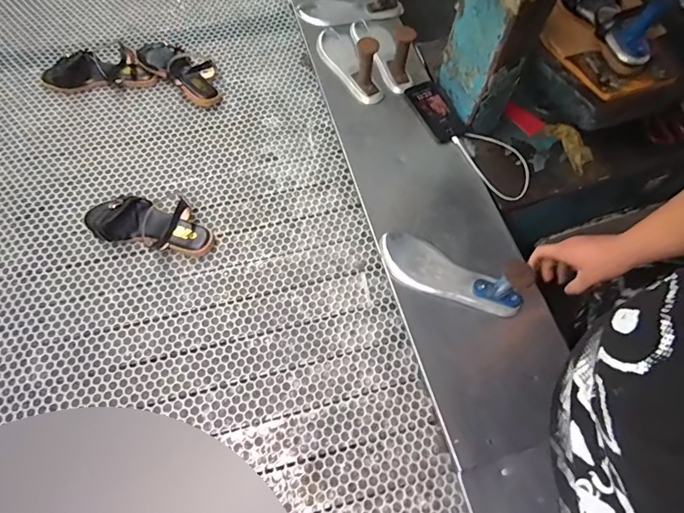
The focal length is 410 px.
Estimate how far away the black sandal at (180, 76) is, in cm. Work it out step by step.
Opposite edges: (143, 44), (221, 99)
Real size across the view ≈ 20.6 cm
Size in the image = sqrt((221 - 143)^2 + (99 - 44)^2) = 95 px
Depth = focal length * real size / size in the image = 410 * 20.6 / 95 = 88.9 cm
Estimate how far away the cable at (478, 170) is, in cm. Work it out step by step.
Opposite edges: (469, 133), (520, 199)
Real size across the view ≈ 16.7 cm
Size in the image = sqrt((520 - 469)^2 + (199 - 133)^2) = 83 px
Depth = focal length * real size / size in the image = 410 * 16.7 / 83 = 82.5 cm
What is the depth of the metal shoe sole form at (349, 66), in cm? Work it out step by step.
Opposite edges: (322, 30), (381, 100)
Real size across the view ≈ 19.7 cm
Size in the image = sqrt((381 - 322)^2 + (100 - 30)^2) = 92 px
Depth = focal length * real size / size in the image = 410 * 19.7 / 92 = 87.8 cm
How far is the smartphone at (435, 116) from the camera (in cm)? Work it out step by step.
Opposite edges: (412, 86), (451, 140)
Real size across the view ≈ 13.7 cm
Size in the image = sqrt((451 - 412)^2 + (140 - 86)^2) = 67 px
Depth = focal length * real size / size in the image = 410 * 13.7 / 67 = 83.8 cm
